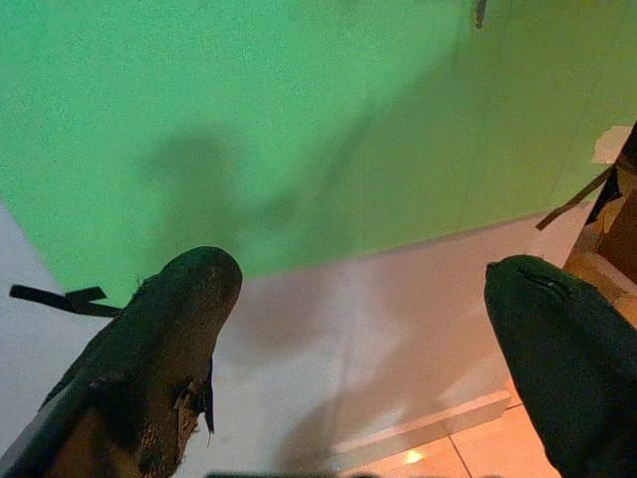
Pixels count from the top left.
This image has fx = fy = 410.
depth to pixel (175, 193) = 32.3 cm
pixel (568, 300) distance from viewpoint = 7.5 cm
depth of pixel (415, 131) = 35.7 cm
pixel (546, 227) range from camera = 51.9 cm
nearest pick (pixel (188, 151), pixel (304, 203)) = pixel (188, 151)
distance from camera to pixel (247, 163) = 32.7 cm
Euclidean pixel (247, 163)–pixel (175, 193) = 6.2 cm
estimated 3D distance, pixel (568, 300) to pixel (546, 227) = 50.9 cm
